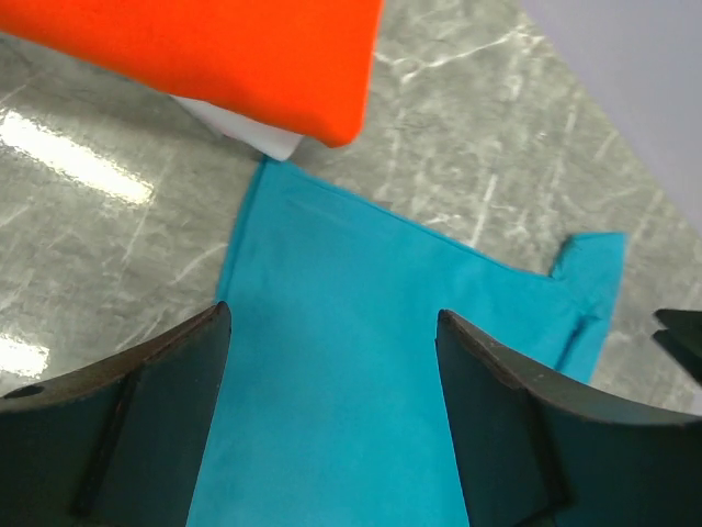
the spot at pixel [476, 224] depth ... 438 millimetres.
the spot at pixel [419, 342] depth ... 404 millimetres.
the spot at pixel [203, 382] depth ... 123 millimetres.
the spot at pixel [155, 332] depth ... 294 millimetres.
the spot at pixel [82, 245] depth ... 267 millimetres.
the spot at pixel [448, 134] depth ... 408 millimetres.
